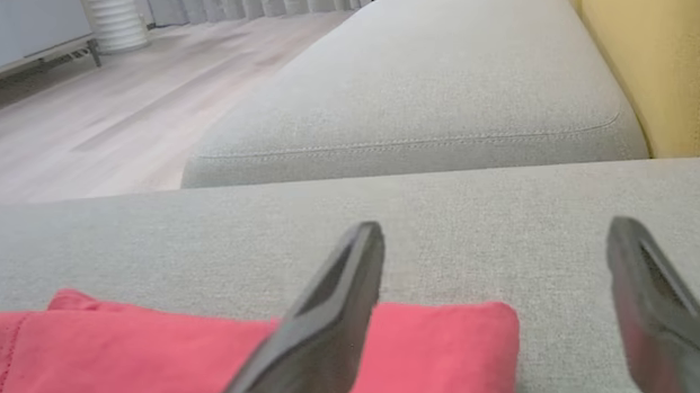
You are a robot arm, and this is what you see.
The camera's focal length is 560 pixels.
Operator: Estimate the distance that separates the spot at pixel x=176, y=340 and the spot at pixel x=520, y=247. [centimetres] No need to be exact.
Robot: 18 centimetres.
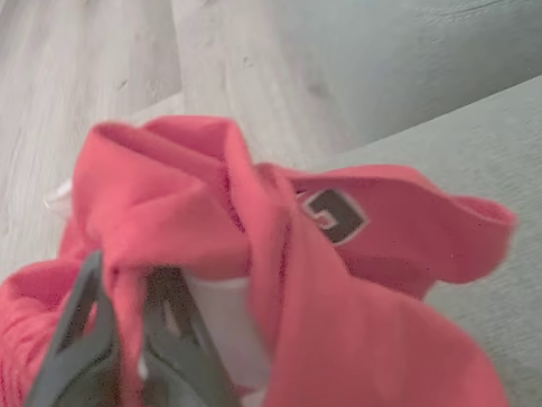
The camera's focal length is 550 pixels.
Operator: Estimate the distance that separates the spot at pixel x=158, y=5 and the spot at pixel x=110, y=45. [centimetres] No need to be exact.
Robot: 18 centimetres.
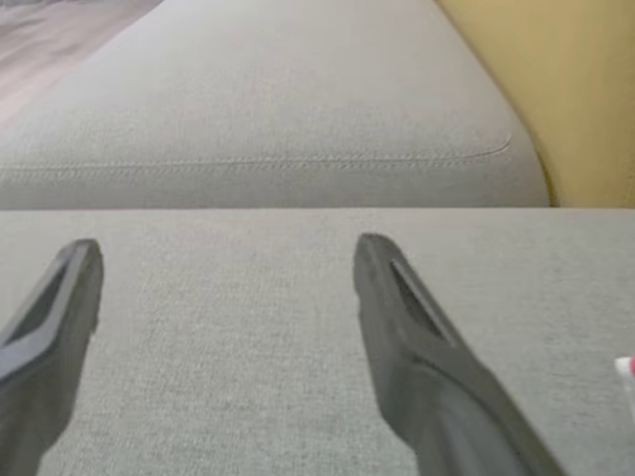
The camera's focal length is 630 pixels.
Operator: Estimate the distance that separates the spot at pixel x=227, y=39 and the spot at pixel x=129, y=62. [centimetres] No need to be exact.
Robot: 13 centimetres.
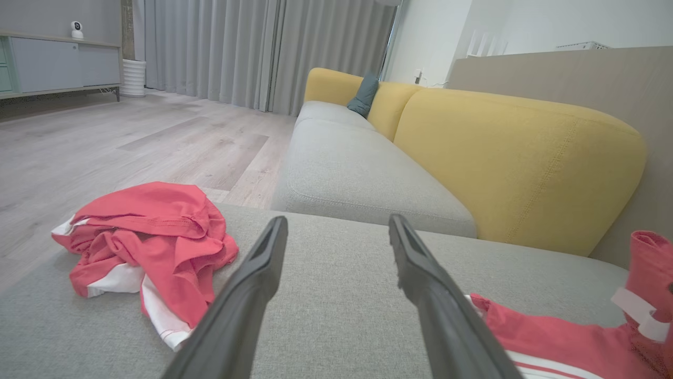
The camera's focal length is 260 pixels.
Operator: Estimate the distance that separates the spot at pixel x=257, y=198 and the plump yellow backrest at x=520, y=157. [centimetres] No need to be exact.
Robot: 105 centimetres.
